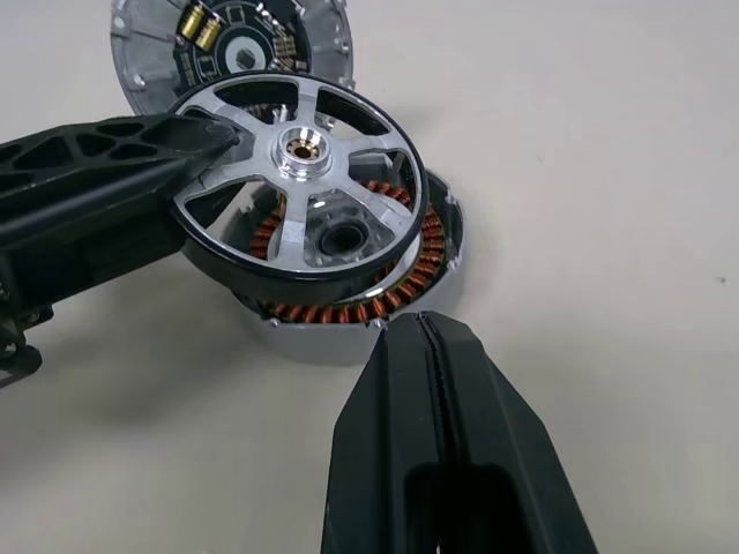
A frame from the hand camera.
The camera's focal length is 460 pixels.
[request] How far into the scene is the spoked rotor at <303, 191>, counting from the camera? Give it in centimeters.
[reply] around 13 cm
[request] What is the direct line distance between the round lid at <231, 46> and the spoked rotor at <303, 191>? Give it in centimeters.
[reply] around 8 cm
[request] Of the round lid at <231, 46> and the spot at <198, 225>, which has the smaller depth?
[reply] the spot at <198, 225>
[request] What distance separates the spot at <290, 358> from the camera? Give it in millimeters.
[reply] around 170 mm
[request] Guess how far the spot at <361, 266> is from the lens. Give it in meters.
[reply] around 0.12 m
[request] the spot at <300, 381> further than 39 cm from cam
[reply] no
